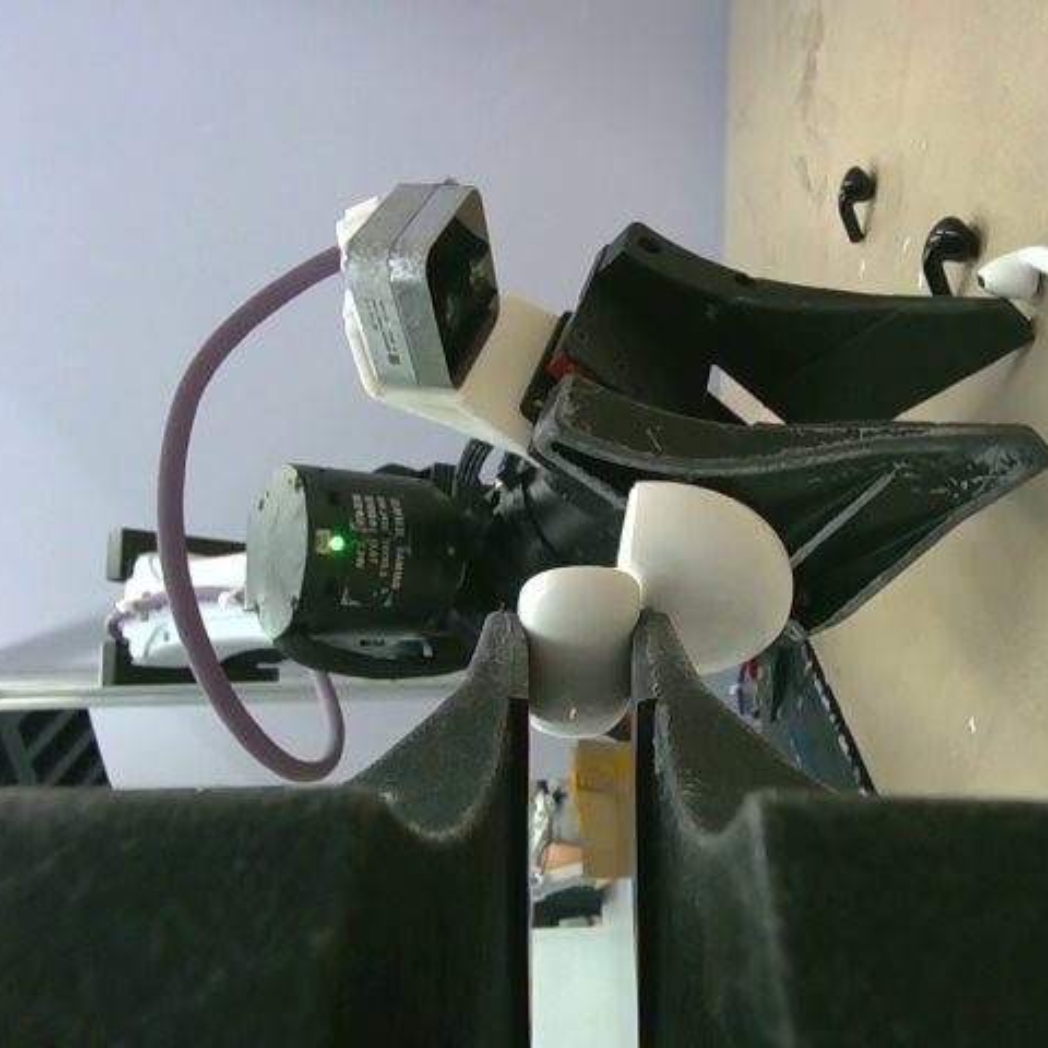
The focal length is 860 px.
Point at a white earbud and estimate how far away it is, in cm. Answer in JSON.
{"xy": [1011, 274], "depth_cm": 24.1}
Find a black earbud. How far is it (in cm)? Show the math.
Position in the image: (955, 241)
Endpoints: (926, 283), (968, 225)
Size in the image = √((968 − 926)² + (283 − 225)²) = 72 px
Physical size ≈ 2.3 cm
Depth = focal length × physical size / size in the image = 860 × 2.3 / 72 = 27.5 cm
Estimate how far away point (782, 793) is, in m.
0.035
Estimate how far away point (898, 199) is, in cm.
34.3
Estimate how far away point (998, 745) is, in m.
0.277
